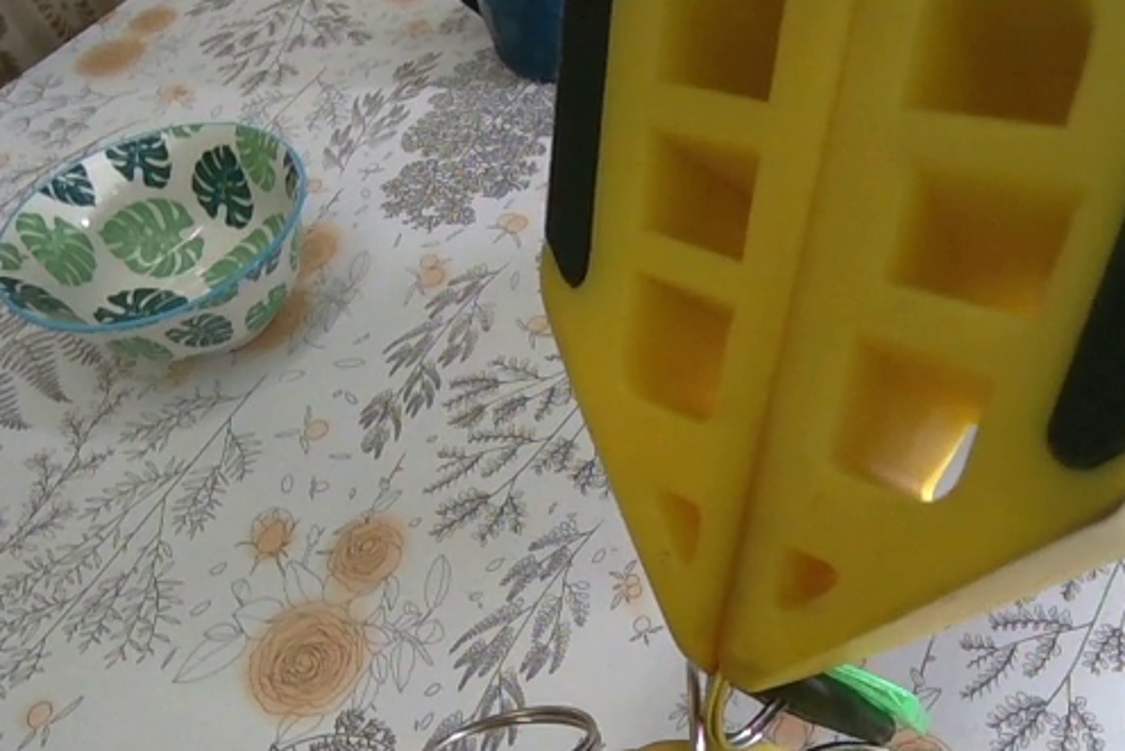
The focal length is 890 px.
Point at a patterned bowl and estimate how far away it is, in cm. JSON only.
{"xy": [153, 246], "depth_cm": 39.3}
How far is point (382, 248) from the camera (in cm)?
41.0
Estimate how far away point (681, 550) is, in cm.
7.4
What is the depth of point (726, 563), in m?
0.071
